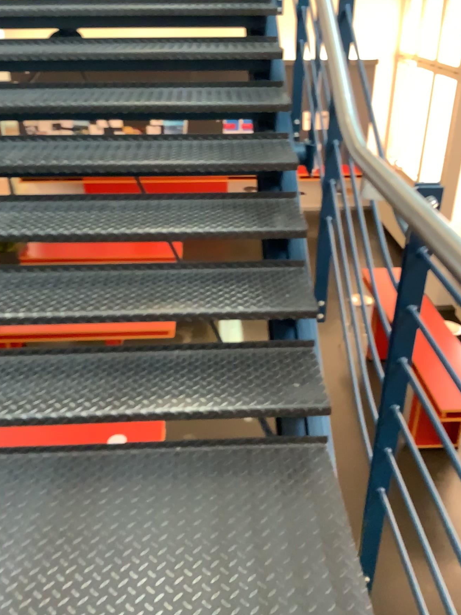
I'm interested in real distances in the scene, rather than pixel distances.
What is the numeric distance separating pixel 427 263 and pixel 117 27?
239 cm

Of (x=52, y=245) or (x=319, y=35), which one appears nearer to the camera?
(x=319, y=35)

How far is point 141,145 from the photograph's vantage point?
2389mm

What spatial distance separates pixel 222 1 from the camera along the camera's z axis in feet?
9.77

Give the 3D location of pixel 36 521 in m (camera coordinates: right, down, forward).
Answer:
(-0.53, 0.58, 1.56)

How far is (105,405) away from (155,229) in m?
0.70

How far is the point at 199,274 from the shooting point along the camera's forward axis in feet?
6.86

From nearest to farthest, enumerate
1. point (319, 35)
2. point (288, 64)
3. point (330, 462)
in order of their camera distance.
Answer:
point (319, 35) < point (330, 462) < point (288, 64)

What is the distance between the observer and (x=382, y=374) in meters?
1.32

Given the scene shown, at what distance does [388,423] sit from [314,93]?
0.85m

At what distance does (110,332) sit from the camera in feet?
6.15

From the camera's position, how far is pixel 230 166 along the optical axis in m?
2.25

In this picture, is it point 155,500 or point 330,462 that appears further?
point 330,462

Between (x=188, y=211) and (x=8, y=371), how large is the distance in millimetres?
860

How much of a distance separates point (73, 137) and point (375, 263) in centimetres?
152

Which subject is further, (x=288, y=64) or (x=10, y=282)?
(x=288, y=64)

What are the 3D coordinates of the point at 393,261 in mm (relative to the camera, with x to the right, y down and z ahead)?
(353, -101, 1222)

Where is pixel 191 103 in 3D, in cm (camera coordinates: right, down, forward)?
(-18, -93, 257)

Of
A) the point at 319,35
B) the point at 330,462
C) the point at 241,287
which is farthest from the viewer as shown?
the point at 241,287

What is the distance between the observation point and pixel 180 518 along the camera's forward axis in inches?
62.1

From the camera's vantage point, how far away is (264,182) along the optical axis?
2.28m

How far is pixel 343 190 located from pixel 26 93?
1539 millimetres

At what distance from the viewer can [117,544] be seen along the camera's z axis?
1.50m
